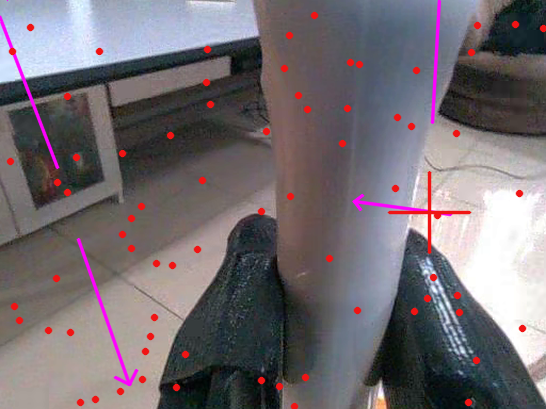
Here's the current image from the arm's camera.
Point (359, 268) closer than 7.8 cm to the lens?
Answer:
Yep
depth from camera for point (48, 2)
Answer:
90.8 cm
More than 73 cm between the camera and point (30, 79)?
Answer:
Nope
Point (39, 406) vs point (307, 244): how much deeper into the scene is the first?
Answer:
79.7 cm
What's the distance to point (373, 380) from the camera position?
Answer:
7.9 cm
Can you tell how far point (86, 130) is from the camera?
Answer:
124.8 cm
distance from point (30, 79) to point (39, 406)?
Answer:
66.1 cm
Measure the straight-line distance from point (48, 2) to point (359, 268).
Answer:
105.8 cm
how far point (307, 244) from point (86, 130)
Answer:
131.5 cm
